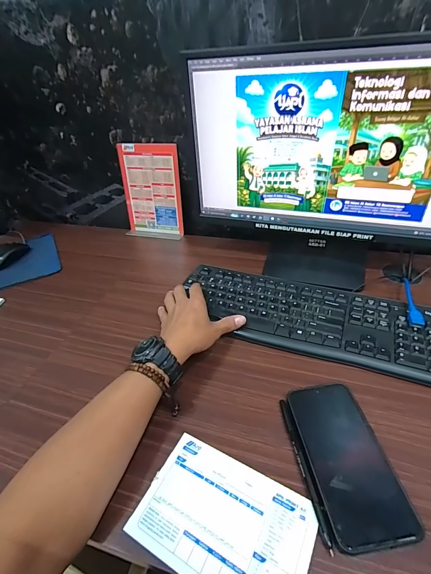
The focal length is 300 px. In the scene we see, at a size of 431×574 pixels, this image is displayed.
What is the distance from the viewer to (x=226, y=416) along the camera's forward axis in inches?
14.96

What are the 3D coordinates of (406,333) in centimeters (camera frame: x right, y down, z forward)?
(27.7, 6.8, 44.2)

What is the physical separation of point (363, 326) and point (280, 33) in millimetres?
501

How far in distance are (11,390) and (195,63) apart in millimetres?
570

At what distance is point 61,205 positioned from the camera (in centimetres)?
86.9

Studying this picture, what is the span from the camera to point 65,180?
32.42 inches

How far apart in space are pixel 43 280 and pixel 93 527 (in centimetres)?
48.7

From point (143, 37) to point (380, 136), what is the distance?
468 mm

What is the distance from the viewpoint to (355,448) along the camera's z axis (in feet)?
1.073

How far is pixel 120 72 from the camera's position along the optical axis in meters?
0.622

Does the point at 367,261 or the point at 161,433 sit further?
the point at 367,261

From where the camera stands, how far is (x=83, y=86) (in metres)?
0.657

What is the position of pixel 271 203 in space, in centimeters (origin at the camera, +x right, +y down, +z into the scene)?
(10.5, -15.8, 57.5)

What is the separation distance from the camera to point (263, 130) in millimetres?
508

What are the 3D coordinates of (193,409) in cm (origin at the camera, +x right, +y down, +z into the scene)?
(-2.8, 15.7, 38.9)

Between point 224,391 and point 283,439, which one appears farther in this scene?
point 224,391

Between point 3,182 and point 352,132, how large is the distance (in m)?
0.863

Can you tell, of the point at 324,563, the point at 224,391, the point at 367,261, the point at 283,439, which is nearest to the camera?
the point at 324,563

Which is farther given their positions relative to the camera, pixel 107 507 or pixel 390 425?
pixel 390 425

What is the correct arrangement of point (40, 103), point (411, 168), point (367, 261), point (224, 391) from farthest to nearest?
point (40, 103)
point (367, 261)
point (411, 168)
point (224, 391)

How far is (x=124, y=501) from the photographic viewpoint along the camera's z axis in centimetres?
31.8

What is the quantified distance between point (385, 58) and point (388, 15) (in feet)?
0.409

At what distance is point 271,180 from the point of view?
550 mm
